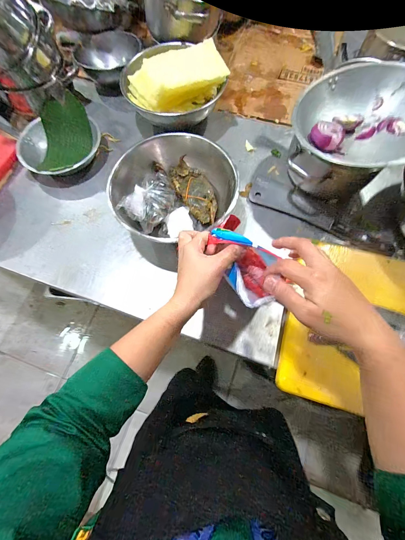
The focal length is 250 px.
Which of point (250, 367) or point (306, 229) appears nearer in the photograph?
point (306, 229)

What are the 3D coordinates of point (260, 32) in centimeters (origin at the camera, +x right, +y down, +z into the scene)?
(19.2, -78.2, 81.0)

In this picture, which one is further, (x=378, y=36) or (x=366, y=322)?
(x=378, y=36)

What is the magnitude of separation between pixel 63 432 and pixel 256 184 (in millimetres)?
579

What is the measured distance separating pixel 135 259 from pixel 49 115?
0.487m

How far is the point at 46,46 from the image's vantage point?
595mm

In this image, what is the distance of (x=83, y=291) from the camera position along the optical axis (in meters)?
0.514

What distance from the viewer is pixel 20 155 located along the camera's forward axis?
1.987ft

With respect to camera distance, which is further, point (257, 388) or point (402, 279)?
point (257, 388)

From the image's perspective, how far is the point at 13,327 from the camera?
1.377m

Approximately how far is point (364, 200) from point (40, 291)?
1603 mm

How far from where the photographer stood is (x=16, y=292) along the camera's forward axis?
1392 mm

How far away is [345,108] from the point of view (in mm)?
523

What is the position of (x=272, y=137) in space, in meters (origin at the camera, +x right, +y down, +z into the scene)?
(0.186, -0.352, 0.651)

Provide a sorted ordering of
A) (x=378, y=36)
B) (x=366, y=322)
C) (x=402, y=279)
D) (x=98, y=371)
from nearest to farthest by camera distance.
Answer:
(x=366, y=322), (x=98, y=371), (x=402, y=279), (x=378, y=36)

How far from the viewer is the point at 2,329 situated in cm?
136.1

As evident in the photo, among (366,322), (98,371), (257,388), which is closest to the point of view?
(366,322)

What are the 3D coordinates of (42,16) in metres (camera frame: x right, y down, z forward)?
(-0.376, -0.597, 0.578)

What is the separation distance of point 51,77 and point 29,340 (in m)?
1.310

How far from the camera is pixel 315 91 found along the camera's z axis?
0.505 metres

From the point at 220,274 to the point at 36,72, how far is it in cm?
70.8

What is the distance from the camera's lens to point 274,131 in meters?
0.659

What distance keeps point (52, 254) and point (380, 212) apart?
2.411 ft
